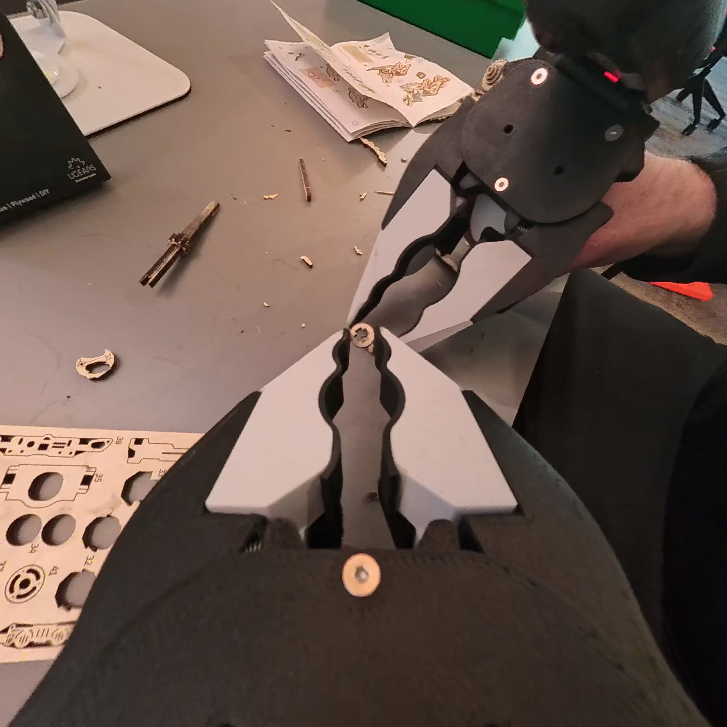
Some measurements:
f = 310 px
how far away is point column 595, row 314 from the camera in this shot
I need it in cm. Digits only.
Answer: 27.4
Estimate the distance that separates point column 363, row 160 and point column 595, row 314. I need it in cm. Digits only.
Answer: 25.9
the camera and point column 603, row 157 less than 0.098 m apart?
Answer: No
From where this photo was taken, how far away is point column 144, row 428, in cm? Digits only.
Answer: 16.3
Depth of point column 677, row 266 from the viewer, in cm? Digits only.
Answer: 20.1
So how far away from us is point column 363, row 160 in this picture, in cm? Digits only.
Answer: 29.4
